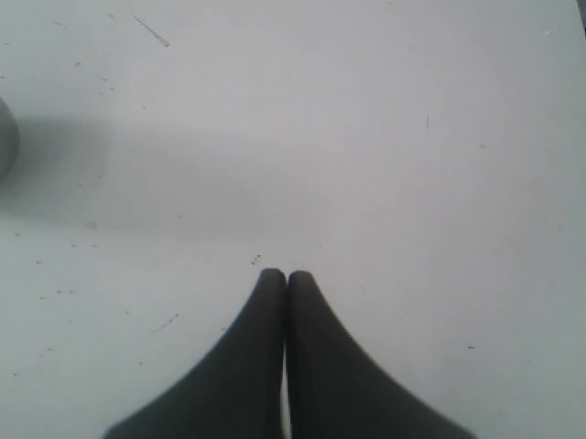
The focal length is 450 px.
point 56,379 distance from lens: 27 cm.
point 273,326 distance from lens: 9 cm.
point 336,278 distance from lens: 30 cm.
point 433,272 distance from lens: 31 cm.
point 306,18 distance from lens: 39 cm.
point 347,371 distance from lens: 8 cm.
